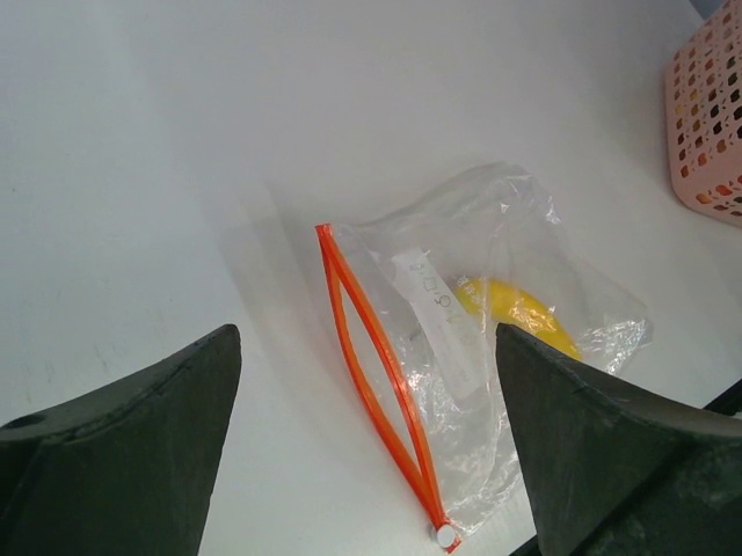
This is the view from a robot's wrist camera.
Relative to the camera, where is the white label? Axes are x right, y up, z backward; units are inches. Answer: (2.3, -1.6, -13.5)
